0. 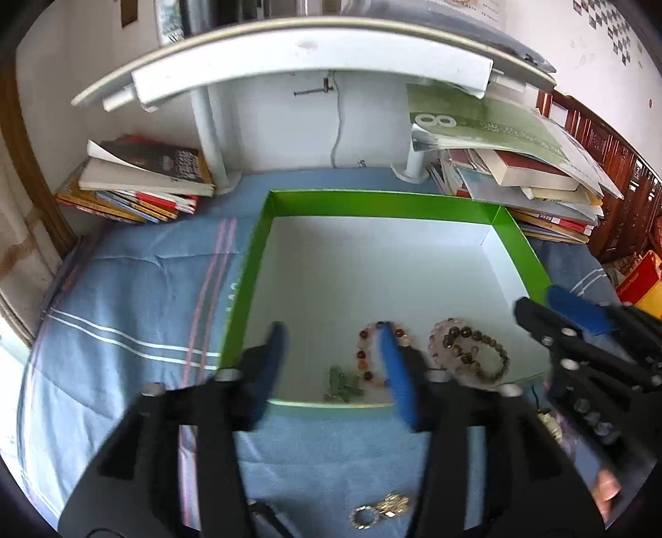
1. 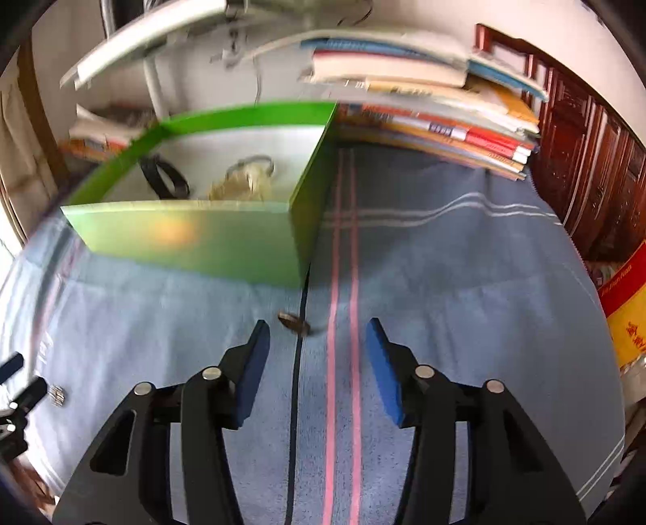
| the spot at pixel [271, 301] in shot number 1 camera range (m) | 0.166 |
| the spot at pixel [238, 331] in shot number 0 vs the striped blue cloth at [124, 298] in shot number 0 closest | spot at pixel [238, 331] in shot number 0 |
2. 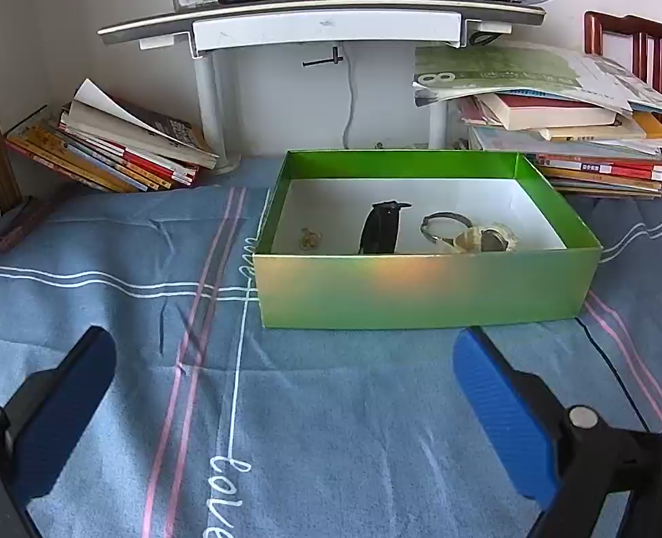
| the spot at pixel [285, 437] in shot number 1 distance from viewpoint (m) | 0.111 |
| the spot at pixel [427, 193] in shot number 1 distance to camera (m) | 0.225 |
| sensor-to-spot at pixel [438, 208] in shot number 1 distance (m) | 0.210 |
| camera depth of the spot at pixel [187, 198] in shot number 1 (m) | 0.249 |
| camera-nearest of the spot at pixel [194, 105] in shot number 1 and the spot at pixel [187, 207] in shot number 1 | spot at pixel [187, 207] in shot number 1 |
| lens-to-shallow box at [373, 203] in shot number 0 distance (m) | 0.260 |
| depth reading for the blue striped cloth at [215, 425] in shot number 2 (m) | 0.258 |
